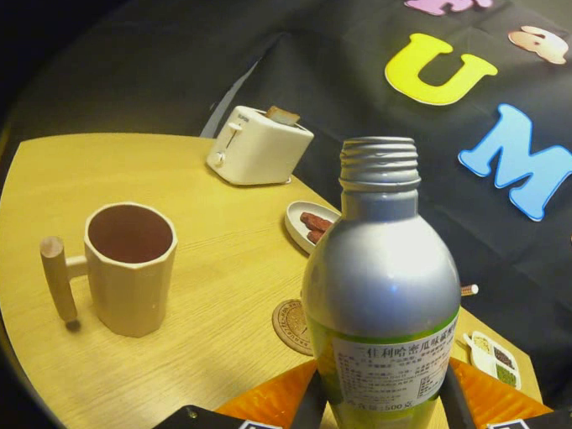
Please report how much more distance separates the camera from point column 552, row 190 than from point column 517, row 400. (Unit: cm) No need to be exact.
Estimated 43 cm.

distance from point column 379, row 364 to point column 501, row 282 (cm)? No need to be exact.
About 76 cm apart.

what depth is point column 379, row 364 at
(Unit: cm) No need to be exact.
Its depth is about 8 cm.

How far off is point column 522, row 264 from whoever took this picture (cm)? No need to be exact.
Estimated at 53 cm.

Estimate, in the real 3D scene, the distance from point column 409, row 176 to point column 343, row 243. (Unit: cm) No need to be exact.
About 3 cm apart.

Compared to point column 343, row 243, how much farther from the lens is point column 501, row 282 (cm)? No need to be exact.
Close to 48 cm.

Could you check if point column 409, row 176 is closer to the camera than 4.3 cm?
nope

